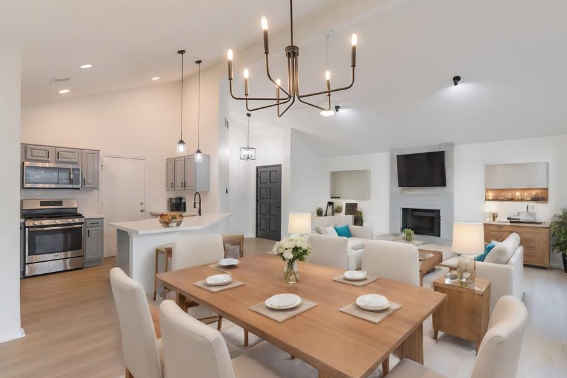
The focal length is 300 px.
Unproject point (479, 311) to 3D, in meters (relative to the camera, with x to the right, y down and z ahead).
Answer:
(1.59, 0.99, 2.40)

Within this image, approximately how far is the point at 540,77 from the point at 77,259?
7.47m

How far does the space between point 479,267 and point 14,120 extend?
4.45 meters

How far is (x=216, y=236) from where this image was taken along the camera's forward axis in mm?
2851

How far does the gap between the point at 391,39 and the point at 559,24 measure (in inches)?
68.8

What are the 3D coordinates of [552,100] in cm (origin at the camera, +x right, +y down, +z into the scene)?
(411, -135, 446)

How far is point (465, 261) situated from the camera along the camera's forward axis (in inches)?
99.7

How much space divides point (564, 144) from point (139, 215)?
816 centimetres

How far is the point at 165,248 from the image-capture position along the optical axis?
3526 millimetres

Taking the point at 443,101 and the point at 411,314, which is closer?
the point at 411,314

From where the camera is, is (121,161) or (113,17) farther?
(121,161)

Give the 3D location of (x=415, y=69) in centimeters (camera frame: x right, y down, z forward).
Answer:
(199, -180, 445)

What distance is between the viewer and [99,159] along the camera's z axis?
5.73 m

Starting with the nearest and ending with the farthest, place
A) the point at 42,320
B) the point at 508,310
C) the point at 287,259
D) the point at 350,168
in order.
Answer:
the point at 508,310, the point at 287,259, the point at 42,320, the point at 350,168

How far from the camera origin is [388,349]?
1141 mm

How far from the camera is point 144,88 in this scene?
6.31m

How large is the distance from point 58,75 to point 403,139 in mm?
6248

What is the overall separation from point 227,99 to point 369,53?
2850 mm

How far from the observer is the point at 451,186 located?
6.41 meters

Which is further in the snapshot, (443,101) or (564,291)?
(443,101)

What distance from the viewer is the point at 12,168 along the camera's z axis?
2.66 m

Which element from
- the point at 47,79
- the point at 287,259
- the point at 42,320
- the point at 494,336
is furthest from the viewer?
the point at 47,79

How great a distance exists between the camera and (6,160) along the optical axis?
2627mm
